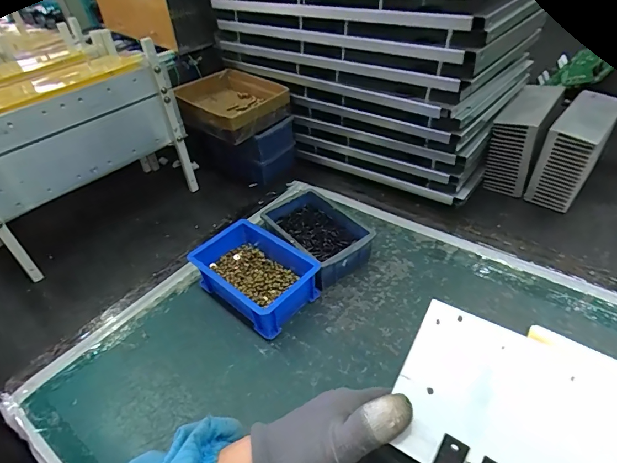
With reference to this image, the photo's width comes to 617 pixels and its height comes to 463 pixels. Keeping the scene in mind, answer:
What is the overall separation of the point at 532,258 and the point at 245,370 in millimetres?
397

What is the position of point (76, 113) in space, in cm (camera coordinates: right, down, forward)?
(-29.8, -15.1, 50.4)

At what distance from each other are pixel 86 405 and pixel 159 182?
0.420m

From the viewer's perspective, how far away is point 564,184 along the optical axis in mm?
565

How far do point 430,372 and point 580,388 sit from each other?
8.6 centimetres

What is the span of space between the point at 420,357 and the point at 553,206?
0.450m

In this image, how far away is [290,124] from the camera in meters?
0.698

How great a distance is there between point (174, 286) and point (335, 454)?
1.146 ft

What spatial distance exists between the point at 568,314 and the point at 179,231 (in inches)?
21.32

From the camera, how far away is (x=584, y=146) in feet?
1.725

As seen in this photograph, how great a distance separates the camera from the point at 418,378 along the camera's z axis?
0.862ft

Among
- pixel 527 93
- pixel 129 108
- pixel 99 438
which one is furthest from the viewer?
pixel 527 93

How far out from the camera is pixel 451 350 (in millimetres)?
265

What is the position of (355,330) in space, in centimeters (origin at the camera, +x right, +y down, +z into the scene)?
(5.4, 11.5, 45.5)

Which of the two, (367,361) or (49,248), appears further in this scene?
(49,248)

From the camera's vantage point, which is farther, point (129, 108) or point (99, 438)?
point (129, 108)

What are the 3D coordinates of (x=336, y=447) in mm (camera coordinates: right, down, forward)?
(18, 137, 250)

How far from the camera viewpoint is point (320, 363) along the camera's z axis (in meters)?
0.425

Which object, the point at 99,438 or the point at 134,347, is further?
the point at 134,347

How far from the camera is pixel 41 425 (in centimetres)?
39.6

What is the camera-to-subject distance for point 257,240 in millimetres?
546

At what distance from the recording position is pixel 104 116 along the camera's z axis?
0.553m

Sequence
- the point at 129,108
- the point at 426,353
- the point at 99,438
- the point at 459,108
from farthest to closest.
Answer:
1. the point at 129,108
2. the point at 459,108
3. the point at 99,438
4. the point at 426,353
